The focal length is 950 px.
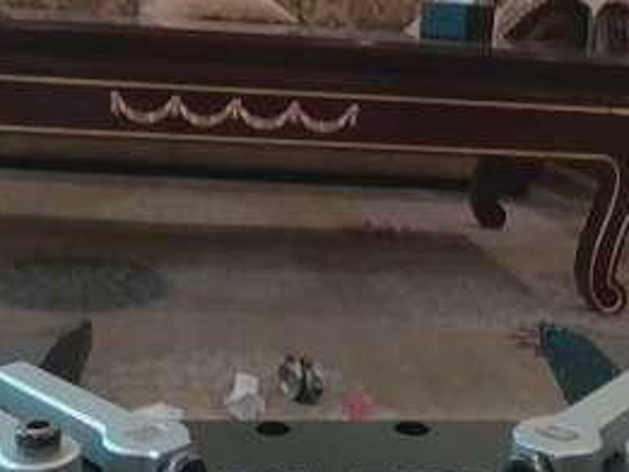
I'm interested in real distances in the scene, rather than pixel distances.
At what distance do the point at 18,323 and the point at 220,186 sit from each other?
129.8cm

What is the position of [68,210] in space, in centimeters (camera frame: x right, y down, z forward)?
(-64.1, -6.8, 244.2)

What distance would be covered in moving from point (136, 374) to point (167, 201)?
1.213 metres

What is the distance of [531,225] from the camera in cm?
269.6

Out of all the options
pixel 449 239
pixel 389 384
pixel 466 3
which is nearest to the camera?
pixel 389 384

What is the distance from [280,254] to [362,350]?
61.0cm

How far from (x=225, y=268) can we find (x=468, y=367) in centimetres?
63.9

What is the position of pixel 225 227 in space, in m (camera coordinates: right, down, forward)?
(-0.227, -0.025, 2.394)

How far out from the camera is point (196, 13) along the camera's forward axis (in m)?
2.777

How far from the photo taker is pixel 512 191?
308.6 centimetres

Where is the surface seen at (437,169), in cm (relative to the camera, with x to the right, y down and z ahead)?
(39.2, -21.8, 305.7)

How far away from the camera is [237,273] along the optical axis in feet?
6.629

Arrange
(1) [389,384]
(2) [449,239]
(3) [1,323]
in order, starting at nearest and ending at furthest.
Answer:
(1) [389,384] < (3) [1,323] < (2) [449,239]

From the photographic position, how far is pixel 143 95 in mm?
1693

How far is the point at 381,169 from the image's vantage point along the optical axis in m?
2.973

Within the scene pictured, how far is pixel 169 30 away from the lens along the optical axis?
61.98 inches

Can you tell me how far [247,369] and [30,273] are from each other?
24.81 inches

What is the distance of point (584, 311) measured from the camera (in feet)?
6.378

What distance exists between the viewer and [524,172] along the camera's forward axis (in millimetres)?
3031

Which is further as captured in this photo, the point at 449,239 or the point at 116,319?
the point at 449,239

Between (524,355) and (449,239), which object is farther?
(449,239)

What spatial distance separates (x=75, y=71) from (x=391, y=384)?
30.41 inches

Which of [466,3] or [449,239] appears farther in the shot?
[449,239]
